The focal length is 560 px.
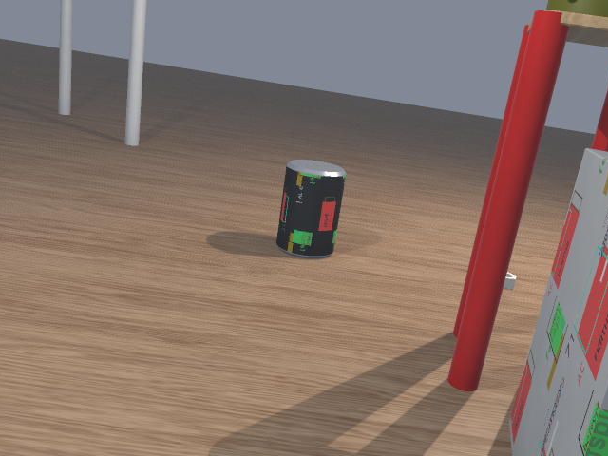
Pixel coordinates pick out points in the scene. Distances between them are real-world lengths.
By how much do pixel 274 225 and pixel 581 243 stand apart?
1.767 feet

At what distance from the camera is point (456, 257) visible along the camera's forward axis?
30.70 inches

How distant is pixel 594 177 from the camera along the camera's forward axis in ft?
1.021

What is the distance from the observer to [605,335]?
234 millimetres

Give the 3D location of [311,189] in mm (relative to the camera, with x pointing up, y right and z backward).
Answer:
(45, 8, -665)

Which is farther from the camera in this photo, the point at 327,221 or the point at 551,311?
the point at 327,221

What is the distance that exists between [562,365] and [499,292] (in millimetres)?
132

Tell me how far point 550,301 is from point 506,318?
253 millimetres

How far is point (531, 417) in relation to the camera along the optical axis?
1.114ft

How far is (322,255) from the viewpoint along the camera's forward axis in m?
0.696

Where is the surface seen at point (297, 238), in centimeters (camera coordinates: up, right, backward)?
(-1.3, -0.7, -68.5)

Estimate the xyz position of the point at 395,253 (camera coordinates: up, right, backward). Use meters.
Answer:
(-0.034, 0.125, -0.763)

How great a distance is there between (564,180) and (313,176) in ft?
4.193

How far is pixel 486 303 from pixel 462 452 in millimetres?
111

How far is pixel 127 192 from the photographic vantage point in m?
0.869

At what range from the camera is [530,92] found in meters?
0.379

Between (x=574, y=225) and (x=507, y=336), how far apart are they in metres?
0.248

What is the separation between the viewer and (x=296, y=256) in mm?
693

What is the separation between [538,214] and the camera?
3.753ft

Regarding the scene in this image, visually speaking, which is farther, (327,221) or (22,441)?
(327,221)
